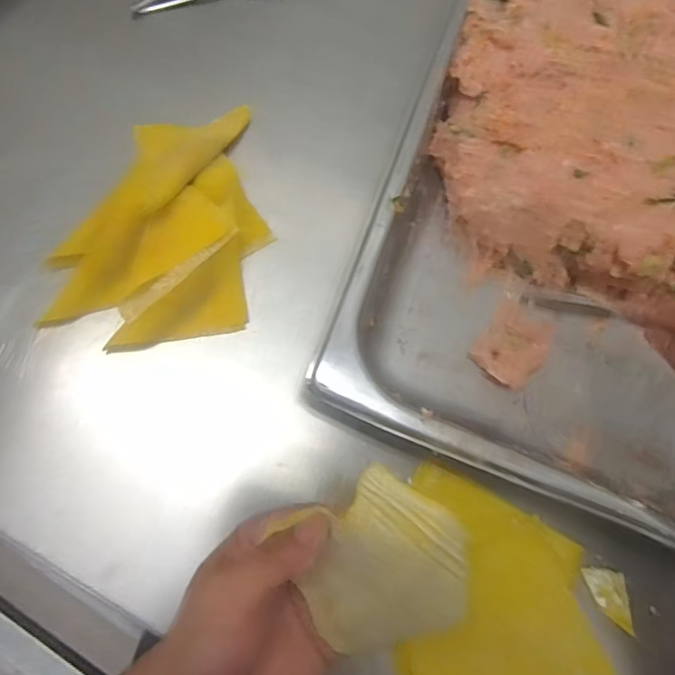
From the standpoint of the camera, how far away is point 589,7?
0.374 metres

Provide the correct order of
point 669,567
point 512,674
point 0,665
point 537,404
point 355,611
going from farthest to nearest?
1. point 0,665
2. point 669,567
3. point 537,404
4. point 512,674
5. point 355,611

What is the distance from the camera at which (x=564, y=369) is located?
0.376 m

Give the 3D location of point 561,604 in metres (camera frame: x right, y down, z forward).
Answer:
(0.124, 0.145, 0.333)

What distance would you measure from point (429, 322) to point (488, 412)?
0.069m

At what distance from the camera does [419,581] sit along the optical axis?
24.9 centimetres

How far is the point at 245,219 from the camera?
13.97 inches

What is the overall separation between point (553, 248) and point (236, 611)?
0.289 metres

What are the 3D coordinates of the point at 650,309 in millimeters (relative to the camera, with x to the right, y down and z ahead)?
(164, -19, 292)

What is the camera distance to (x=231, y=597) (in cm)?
24.9

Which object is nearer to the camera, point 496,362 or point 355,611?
point 355,611

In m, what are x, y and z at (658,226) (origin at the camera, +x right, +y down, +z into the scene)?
(0.194, -0.072, 0.329)

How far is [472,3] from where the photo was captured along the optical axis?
37.4 centimetres

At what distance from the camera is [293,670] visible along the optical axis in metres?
0.288

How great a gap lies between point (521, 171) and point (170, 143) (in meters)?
0.247

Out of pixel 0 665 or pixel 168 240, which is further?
pixel 0 665

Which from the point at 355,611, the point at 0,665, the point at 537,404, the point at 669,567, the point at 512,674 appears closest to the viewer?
the point at 355,611

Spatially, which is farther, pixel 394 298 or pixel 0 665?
pixel 0 665

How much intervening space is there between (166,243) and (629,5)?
1.334 ft

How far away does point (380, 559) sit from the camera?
23.9 cm

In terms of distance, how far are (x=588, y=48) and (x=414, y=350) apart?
0.247 metres

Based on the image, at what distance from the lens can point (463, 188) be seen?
369 millimetres

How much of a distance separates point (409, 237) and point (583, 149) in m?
0.128
